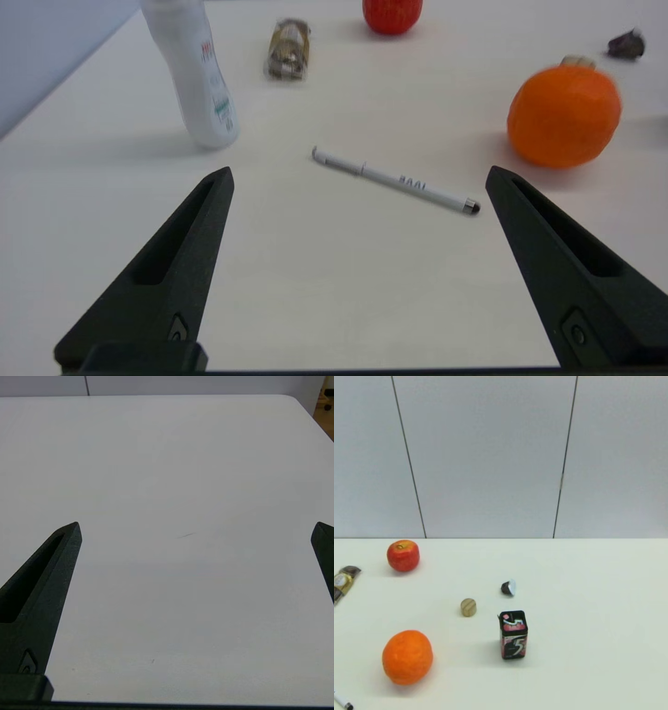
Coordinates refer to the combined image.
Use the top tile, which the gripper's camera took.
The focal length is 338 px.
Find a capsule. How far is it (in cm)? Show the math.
Location: (625, 44)
Opposite edges: (620, 35), (633, 61)
Size in the image = √((633 − 620)² + (61 − 35)²) = 29 px
Real size ≈ 3.4 cm
Distance = focal length × real size / size in the image = 338 × 3.4 / 29 = 39.6 cm
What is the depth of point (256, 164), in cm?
28.2
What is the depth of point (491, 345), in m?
0.180
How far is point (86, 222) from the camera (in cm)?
24.3
